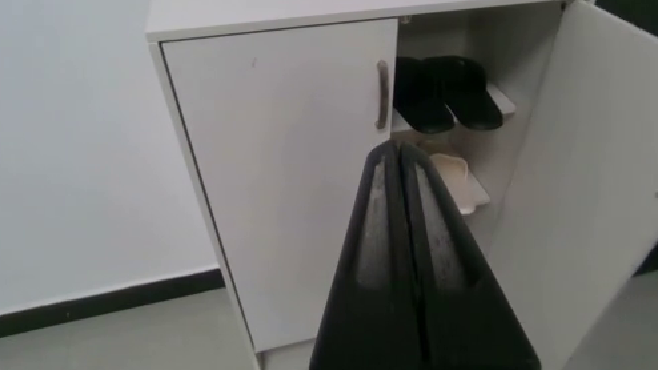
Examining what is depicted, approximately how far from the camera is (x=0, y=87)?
2.108 feet

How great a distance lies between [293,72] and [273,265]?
29.2cm

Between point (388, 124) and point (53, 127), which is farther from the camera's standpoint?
point (53, 127)

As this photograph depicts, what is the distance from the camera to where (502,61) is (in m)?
0.65

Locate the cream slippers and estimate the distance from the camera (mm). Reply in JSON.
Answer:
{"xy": [461, 180], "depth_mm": 785}

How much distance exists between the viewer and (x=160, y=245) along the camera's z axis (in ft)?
2.98

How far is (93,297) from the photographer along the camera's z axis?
949 millimetres

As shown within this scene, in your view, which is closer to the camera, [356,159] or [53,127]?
[356,159]

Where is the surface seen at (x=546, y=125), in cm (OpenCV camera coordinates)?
(29.5, -8.1, 56.9)

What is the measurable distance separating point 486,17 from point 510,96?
13.7 centimetres

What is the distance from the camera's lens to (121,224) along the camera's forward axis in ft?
2.78

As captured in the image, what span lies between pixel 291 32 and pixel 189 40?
0.09 m

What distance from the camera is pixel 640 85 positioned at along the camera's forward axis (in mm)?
412

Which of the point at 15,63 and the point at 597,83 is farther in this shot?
the point at 15,63

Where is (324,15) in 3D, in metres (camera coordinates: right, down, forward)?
(-0.004, -0.157, 0.400)

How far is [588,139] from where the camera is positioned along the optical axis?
0.50 meters

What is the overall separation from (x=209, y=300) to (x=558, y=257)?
72.9cm

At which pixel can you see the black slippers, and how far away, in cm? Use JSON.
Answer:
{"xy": [450, 92], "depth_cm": 65.0}

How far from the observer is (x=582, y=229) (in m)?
0.54
